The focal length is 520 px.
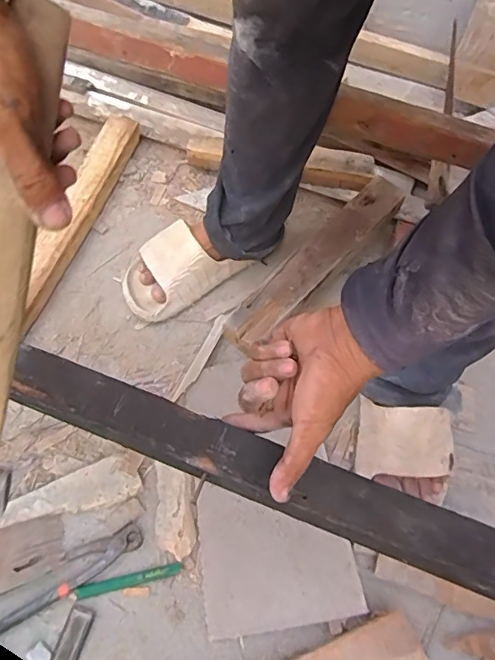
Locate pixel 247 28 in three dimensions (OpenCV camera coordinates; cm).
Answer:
(0.0, -31.9, 54.8)

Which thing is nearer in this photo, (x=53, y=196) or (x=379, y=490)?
(x=53, y=196)

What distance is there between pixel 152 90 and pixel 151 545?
87.3 centimetres

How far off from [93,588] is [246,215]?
1.758ft

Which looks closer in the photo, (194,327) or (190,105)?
(194,327)

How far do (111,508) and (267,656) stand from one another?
0.26 meters

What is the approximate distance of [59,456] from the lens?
0.70 meters

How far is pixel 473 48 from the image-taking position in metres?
1.05

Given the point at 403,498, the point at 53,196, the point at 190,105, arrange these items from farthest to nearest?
the point at 190,105
the point at 403,498
the point at 53,196

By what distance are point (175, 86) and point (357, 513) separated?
3.045ft

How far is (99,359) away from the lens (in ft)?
2.59

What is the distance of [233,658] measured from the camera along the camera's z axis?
59.3 cm

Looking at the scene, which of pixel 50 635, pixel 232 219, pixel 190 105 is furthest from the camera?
pixel 190 105

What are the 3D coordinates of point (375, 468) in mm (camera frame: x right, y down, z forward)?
(170, 184, 688)

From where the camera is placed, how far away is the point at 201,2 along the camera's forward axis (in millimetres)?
1207

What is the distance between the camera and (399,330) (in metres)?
0.35

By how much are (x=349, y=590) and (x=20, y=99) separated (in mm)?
611

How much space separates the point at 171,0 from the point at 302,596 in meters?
1.29

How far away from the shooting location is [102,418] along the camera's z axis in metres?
0.47

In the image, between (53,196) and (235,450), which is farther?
(235,450)

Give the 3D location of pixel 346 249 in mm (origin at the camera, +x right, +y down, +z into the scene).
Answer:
(164, -132, 852)

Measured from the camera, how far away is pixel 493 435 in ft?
2.56

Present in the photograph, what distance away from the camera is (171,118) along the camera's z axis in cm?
105.7
